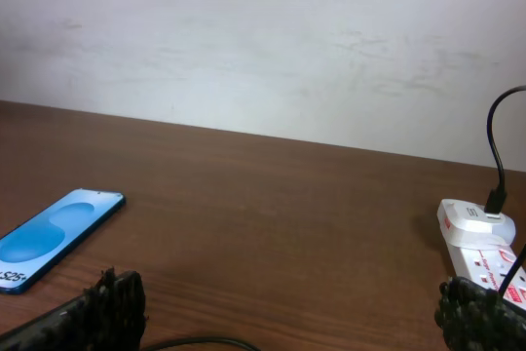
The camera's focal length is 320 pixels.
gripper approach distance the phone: 7.1 inches
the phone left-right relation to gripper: left
